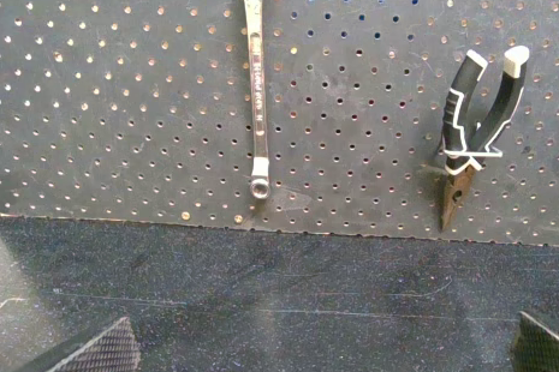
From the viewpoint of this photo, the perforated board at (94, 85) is 32.7 centimeters away.
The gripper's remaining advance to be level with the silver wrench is 24.1 centimeters.
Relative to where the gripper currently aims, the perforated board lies 20.3 centimeters left and 1.0 centimeters up.
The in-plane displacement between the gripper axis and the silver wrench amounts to 6.2 centimeters left and 0.9 centimeters up.
